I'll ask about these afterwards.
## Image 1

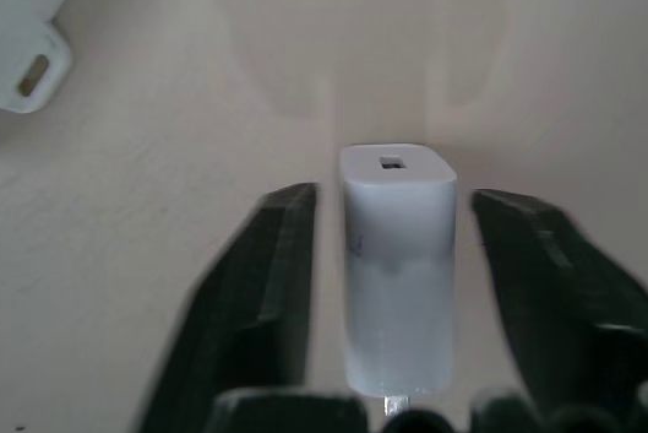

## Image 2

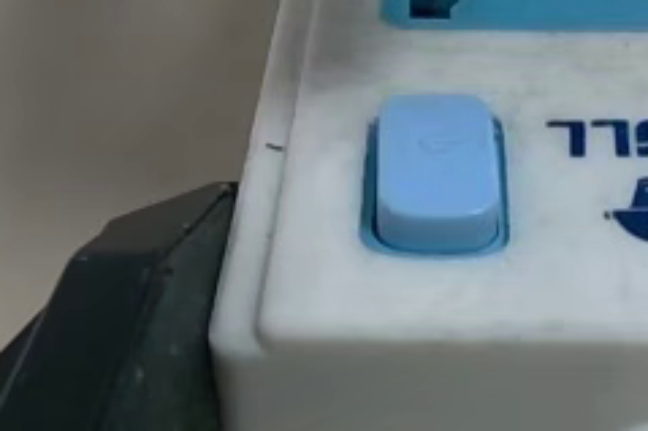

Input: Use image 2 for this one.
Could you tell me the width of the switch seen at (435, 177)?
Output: 1.2 centimeters
